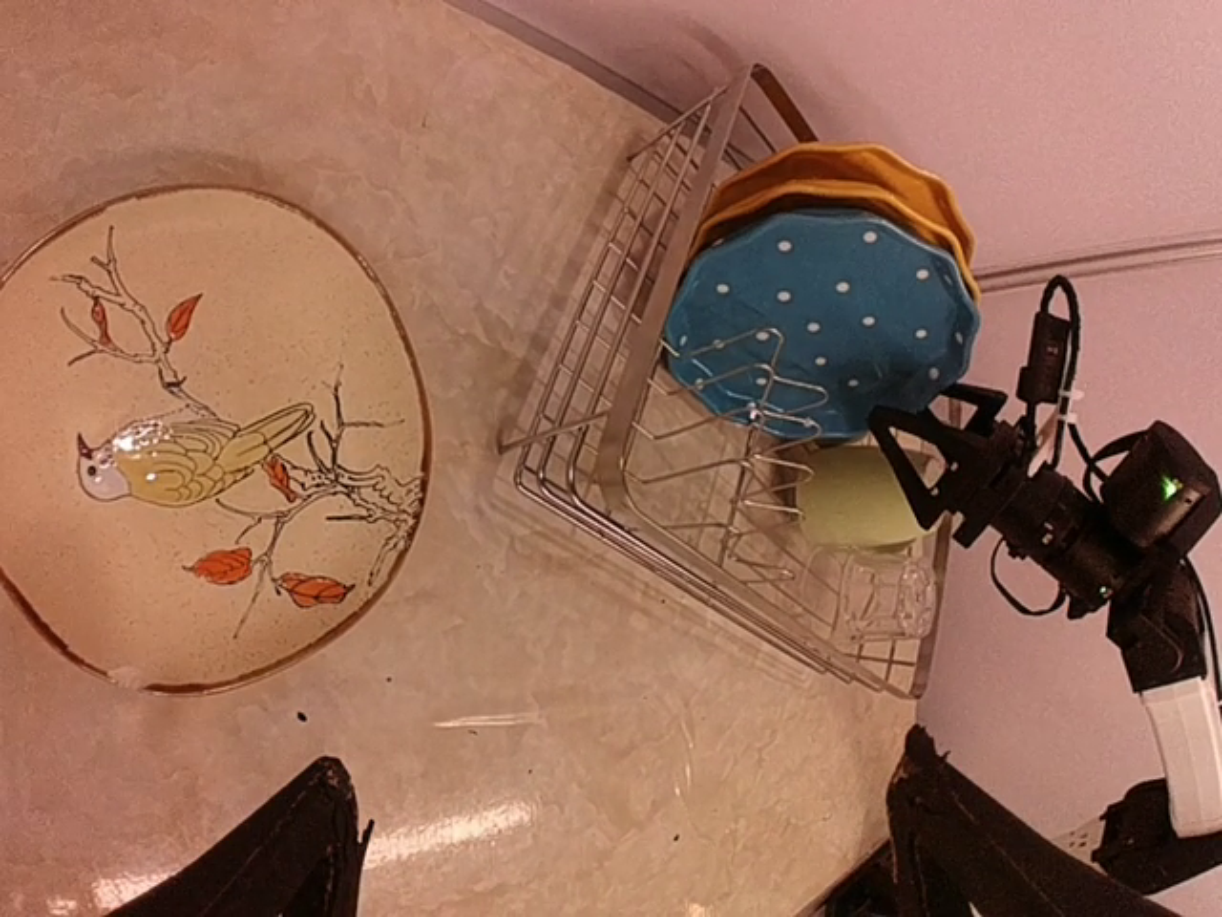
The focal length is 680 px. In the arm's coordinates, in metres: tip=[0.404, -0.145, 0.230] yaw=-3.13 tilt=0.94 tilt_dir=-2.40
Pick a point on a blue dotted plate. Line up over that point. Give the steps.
Blue dotted plate: at (821, 316)
Spot straight below the gripper: (254, 638)
Gap right in the image ~ 0.288 m
Gap up in the image ~ 0.169 m
Image right, in the arm's axes = (cos(yaw), sin(yaw)) = (cos(-3.13), sin(-3.13)) = (-1.000, -0.012)
Image up, in the arm's axes = (-sin(yaw), cos(yaw)) = (0.012, -1.000)
Move = gap right * image right + gap up * image up = 0.288 * (-1.000, -0.012) + 0.169 * (0.012, -1.000) = (-0.286, -0.172) m
New position = tip + move = (0.404, -0.145) + (-0.286, -0.172) = (0.118, -0.317) m
Distance to move = sqrt((-0.286)**2 + (-0.172)**2) = 0.334 m
Already lined up (within 0.02 m)? 0.334 >= 0.02, so no
